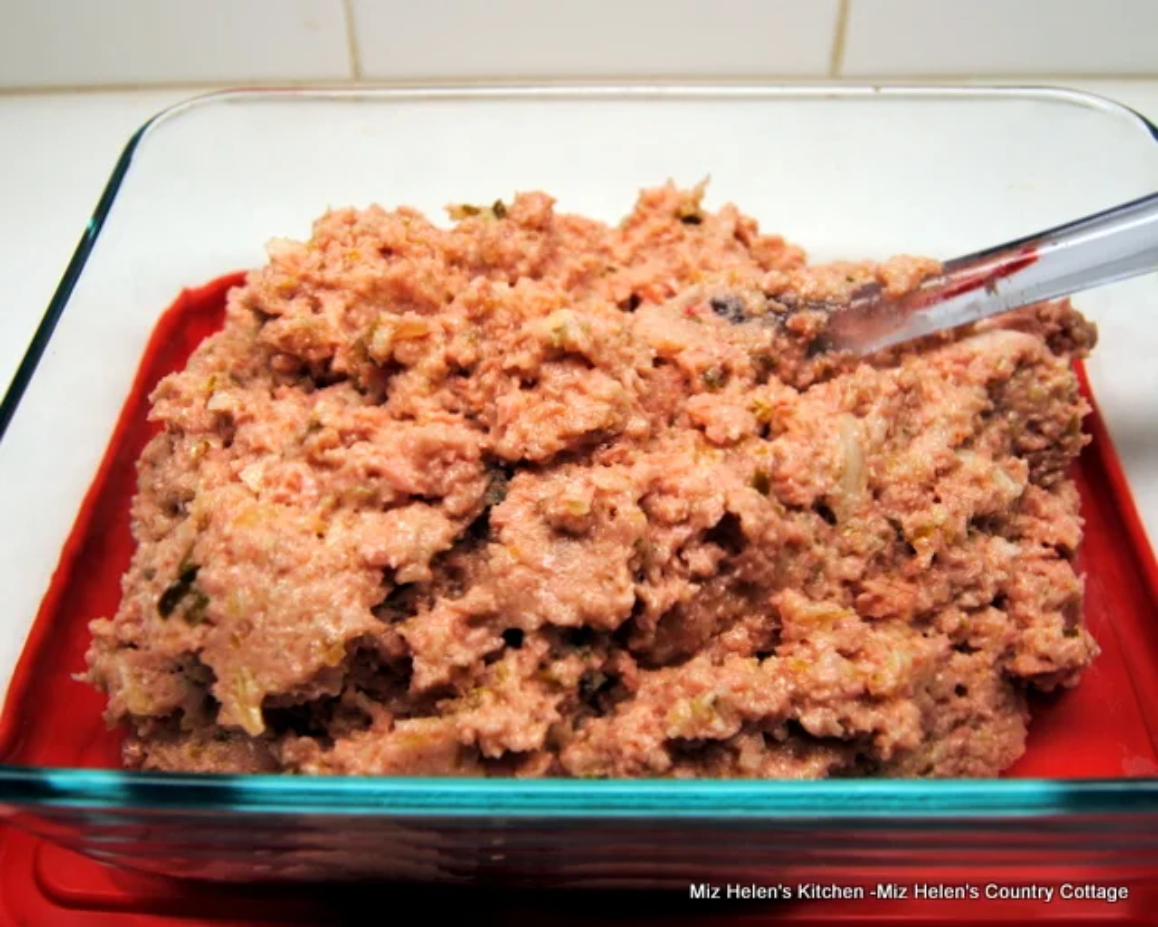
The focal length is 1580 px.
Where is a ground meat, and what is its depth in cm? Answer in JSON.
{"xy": [594, 511], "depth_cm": 31.5}
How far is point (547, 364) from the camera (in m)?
0.334
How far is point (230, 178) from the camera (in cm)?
43.6
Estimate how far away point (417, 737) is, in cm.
30.6
